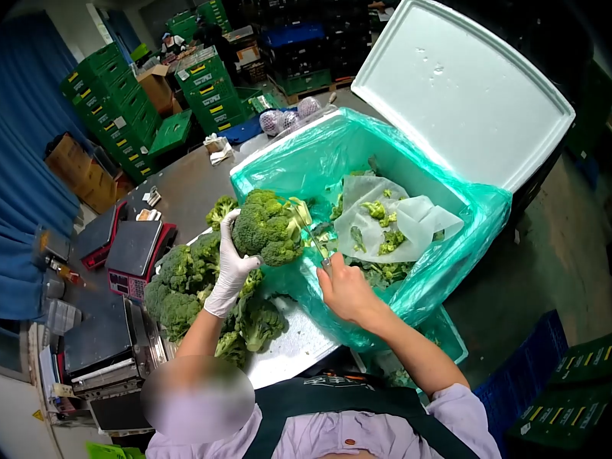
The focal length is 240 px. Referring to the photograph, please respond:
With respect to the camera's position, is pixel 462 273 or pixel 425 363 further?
pixel 462 273

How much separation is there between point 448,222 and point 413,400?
314 mm

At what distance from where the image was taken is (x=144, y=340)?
0.534 meters

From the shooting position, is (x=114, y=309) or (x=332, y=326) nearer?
(x=332, y=326)

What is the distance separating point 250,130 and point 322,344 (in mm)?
981

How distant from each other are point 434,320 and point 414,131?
98.7 cm

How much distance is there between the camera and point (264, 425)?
0.216 metres

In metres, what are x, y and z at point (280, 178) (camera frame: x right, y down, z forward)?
(-0.065, -0.135, 0.613)

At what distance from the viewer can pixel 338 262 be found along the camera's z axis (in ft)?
1.161

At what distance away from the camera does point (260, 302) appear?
1.731 ft

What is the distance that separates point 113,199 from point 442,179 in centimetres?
225.6

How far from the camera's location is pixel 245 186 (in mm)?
580

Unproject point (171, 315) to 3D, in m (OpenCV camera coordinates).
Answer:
(-0.318, 0.204, 0.465)

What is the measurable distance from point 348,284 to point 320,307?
11.2 cm

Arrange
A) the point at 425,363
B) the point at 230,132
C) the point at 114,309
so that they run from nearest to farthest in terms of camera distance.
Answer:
1. the point at 425,363
2. the point at 114,309
3. the point at 230,132

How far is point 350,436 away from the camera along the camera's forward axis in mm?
197

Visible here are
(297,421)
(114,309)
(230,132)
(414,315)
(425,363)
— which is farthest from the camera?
(230,132)

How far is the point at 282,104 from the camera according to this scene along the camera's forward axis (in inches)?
85.42

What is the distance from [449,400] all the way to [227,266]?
420mm

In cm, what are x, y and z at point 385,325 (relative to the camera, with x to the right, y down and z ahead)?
(11.4, 13.5, 30.1)

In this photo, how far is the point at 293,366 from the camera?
53.5 cm

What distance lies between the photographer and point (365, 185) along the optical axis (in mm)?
619

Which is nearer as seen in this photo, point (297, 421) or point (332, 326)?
point (297, 421)
